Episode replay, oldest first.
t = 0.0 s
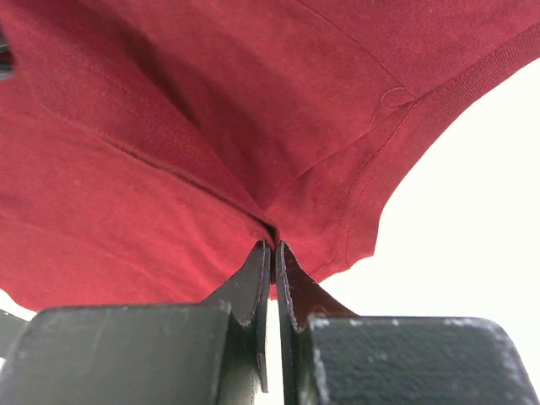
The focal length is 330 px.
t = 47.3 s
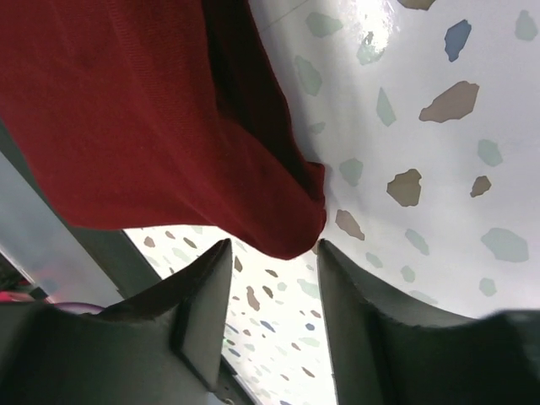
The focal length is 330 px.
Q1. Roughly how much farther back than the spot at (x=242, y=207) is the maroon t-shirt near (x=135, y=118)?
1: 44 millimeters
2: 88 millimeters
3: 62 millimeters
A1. 1

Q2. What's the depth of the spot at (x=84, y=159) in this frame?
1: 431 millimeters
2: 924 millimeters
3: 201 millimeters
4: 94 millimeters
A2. 3

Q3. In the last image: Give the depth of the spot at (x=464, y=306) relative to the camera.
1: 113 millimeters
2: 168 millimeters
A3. 2

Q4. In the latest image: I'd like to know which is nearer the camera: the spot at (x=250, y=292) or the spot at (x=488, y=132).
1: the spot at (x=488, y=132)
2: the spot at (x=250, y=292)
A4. 1

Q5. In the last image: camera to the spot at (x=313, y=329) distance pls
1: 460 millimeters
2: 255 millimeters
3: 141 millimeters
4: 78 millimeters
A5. 2

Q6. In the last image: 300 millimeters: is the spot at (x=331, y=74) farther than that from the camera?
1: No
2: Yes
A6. 1

